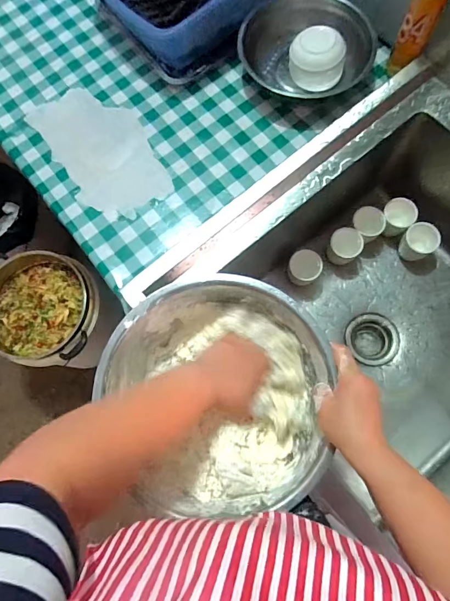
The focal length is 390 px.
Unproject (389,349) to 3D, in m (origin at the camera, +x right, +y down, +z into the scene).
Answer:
(0.350, 0.103, 0.830)

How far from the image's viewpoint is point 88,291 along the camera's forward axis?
1065mm

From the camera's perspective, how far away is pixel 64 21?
83.2cm

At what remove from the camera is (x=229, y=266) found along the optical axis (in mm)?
624

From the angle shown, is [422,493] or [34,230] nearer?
[422,493]

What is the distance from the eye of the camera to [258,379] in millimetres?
473

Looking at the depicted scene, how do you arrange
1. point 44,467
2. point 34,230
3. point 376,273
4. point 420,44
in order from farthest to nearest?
point 34,230 > point 376,273 > point 420,44 > point 44,467

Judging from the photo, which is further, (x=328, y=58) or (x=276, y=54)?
(x=276, y=54)

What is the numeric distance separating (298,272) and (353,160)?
23.8 centimetres

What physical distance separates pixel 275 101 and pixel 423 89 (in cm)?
26.3

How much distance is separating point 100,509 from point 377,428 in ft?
0.899

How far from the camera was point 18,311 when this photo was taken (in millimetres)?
1107

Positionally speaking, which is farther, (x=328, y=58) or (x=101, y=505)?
(x=328, y=58)

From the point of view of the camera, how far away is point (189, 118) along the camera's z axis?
74.7cm

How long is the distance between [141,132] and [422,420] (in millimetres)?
790

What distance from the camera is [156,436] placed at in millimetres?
352

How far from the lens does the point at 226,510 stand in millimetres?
441

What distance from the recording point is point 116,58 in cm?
79.7

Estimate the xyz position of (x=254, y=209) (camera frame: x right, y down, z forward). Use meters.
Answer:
(0.048, -0.149, 0.637)

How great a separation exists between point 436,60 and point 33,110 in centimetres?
75.2

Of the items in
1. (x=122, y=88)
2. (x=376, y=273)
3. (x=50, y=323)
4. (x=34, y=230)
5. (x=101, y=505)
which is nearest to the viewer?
(x=101, y=505)

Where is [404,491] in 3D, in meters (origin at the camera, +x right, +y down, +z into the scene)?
(0.167, 0.177, 0.362)

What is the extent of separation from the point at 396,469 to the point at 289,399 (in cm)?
14.9
